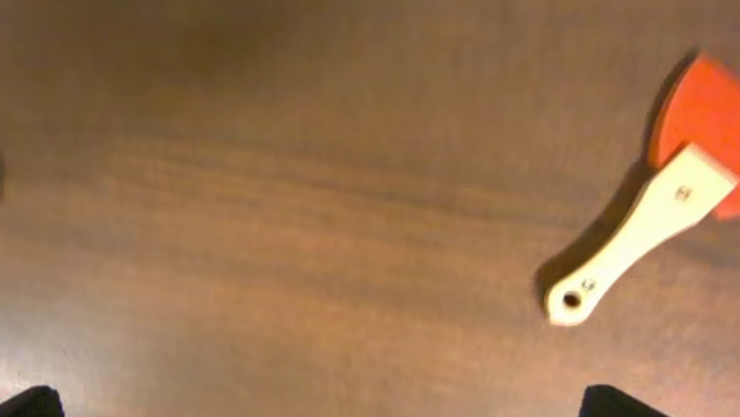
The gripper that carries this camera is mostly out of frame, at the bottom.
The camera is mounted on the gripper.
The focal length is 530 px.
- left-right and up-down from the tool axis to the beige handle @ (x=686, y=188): right: 22 centimetres, down: 4 centimetres
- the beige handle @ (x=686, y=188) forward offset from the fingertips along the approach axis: 22 centimetres
